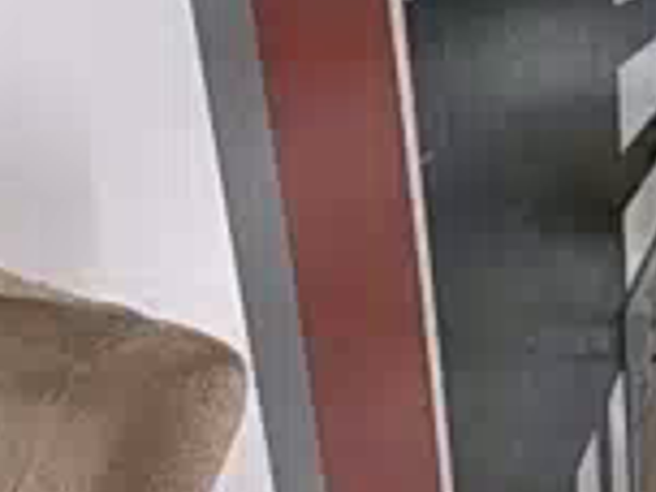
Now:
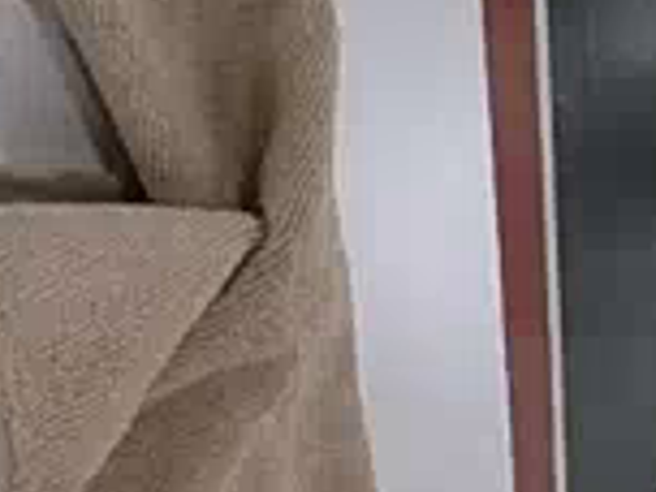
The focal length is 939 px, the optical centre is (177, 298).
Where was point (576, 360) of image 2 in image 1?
[459, 405]
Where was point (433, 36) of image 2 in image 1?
[171, 279]
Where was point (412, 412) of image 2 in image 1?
out of view
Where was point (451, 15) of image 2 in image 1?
[190, 253]
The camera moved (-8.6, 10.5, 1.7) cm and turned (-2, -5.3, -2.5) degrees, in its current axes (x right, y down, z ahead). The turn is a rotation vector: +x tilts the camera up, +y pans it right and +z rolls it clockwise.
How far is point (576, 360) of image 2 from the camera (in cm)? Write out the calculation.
Same point in image 1: (459, 405)
Lens distortion: small
Without the rotation = (459, 405) rotated by (2, 5.3, 2.5) degrees = (551, 389)
Disparity in y = 389 - 360 = 29 px
Pixels from centre = 389 - 298 = 91 px
Depth = (focal length * move down - pixels from centre * move ahead) / disparity = (939 * 10.5 - 91 * 1.7) / 29 = (9859.5 - 154.7) / 29 = 9704.8 / 29 = 334.6 cm
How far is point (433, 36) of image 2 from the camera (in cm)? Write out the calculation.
Same point in image 1: (171, 279)
Lens distortion: small
Without the rotation = (171, 279) rotated by (2, 5.3, 2.5) degrees = (260, 248)
Disparity in y = 248 - 36 = 212 px
Pixels from centre = 248 - 298 = -50 px
Depth = (focal length * move down - pixels from centre * move ahead) / disparity = (939 * 10.5 - (-50) * 1.7) / 212 = (9859.5 - (-85)) / 212 = 9944.5 / 212 = 46.9 cm
